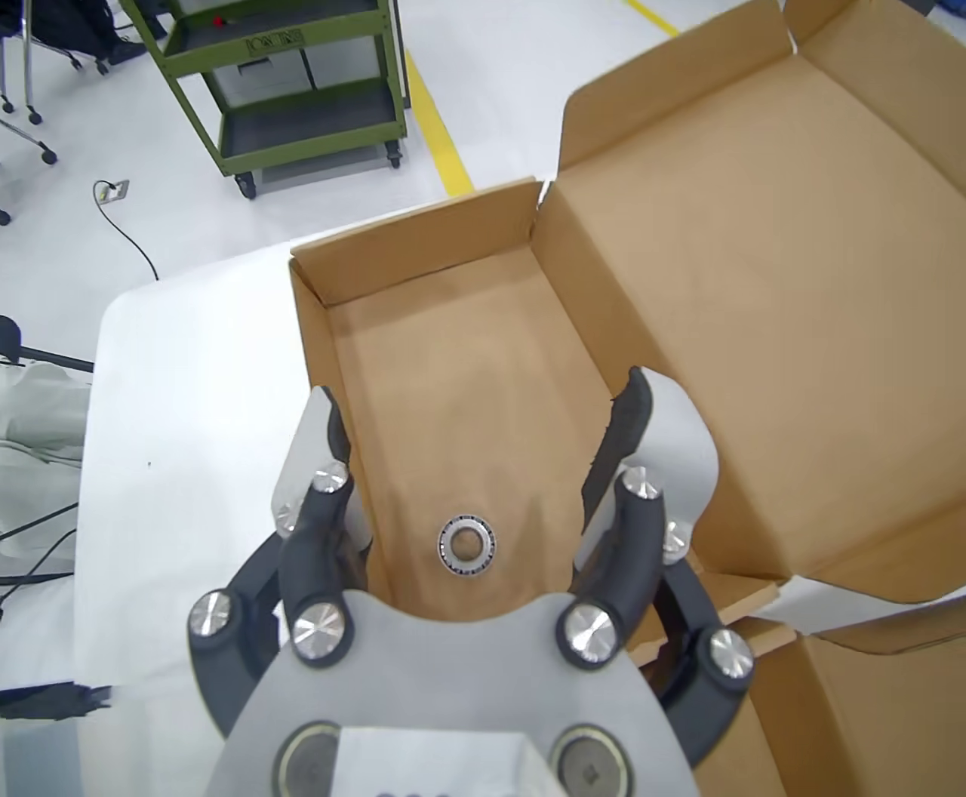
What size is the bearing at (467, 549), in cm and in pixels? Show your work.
Real size ≈ 3.7 cm
Endpoints: (467, 515), (467, 576)
Size in pixels = 576 − 515 = 61 px
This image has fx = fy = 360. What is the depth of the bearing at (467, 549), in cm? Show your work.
Distance = focal length × real size ÷ size in pixels = 360 × 3.7 ÷ 61 = 21.8 cm
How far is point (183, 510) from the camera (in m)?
0.268
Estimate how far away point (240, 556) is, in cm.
25.2
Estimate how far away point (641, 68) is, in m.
0.235
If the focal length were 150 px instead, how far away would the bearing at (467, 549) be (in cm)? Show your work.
Distance = focal length × real size ÷ size in pixels = 150 × 3.7 ÷ 61 = 9.1 cm
